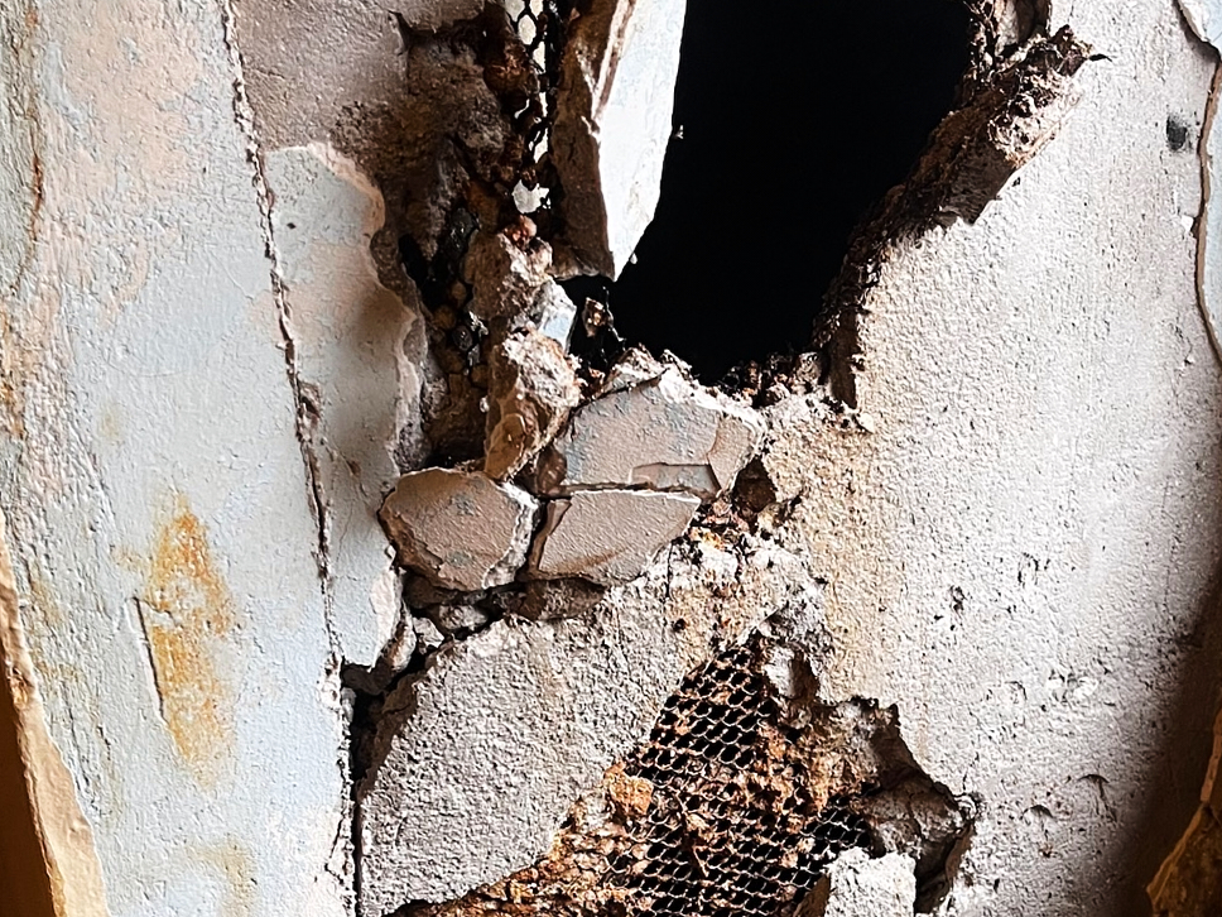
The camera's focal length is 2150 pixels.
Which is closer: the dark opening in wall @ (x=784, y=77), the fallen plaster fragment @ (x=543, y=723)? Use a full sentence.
Measured from the camera, the closer of the dark opening in wall @ (x=784, y=77) and the fallen plaster fragment @ (x=543, y=723) is the fallen plaster fragment.

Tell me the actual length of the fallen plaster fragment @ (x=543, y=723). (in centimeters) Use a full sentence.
Taking its longest dimension, the fallen plaster fragment @ (x=543, y=723) measures about 20.7 centimetres.

